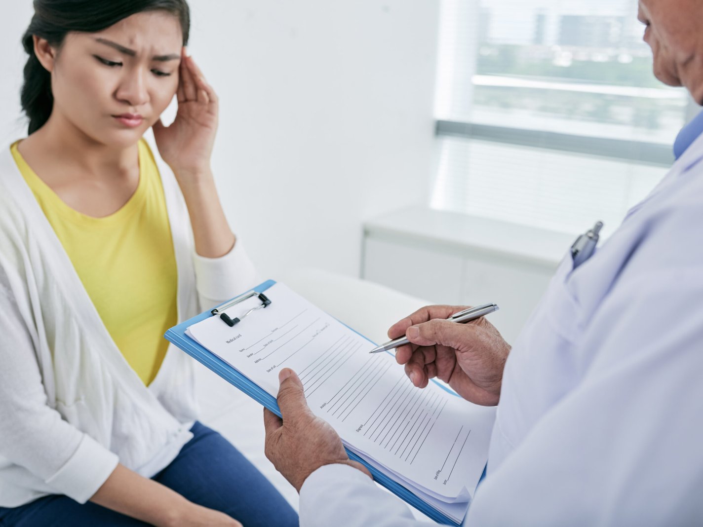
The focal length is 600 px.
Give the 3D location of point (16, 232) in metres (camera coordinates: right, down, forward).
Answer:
(-0.52, -0.05, 0.94)

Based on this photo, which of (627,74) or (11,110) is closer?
(11,110)

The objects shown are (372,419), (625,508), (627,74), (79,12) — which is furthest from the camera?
(627,74)

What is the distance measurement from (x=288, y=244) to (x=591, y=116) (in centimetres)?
145

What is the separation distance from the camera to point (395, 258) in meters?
2.66

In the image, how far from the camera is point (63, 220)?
1.02 meters

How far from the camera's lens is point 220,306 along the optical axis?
0.86 metres

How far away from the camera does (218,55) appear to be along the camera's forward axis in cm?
174

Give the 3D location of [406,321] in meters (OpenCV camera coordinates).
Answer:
(0.08, 0.09, 0.91)

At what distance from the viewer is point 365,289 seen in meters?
1.82

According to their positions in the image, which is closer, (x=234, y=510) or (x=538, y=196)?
(x=234, y=510)

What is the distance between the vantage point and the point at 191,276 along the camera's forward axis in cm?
122

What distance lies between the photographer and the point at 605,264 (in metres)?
0.48

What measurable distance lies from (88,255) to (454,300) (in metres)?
1.75

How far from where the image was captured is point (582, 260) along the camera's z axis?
1.90 ft

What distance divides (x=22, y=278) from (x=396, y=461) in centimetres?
65

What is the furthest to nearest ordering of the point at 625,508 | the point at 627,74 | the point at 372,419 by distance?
the point at 627,74, the point at 372,419, the point at 625,508

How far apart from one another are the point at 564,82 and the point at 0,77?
2188mm

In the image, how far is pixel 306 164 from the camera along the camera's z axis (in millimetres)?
2228

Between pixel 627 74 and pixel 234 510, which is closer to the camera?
pixel 234 510

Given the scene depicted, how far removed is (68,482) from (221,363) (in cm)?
41

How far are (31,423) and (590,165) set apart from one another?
7.97 ft

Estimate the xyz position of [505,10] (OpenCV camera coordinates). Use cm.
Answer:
(68, -113, 268)
